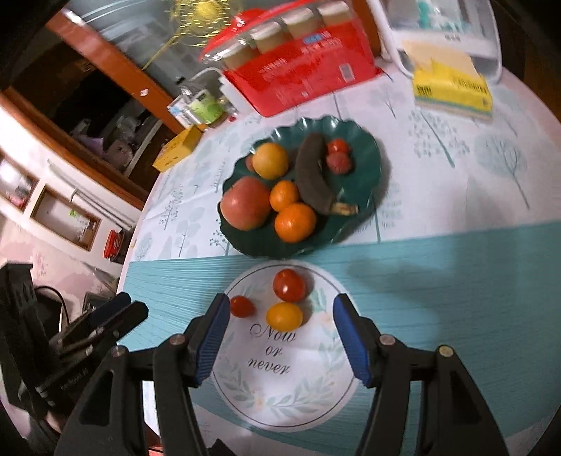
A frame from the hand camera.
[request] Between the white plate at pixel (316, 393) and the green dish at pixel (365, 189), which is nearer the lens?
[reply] the white plate
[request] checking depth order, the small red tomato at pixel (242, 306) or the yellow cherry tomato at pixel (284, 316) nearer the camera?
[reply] the yellow cherry tomato
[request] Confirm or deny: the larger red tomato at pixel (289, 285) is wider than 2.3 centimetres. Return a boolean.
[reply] true
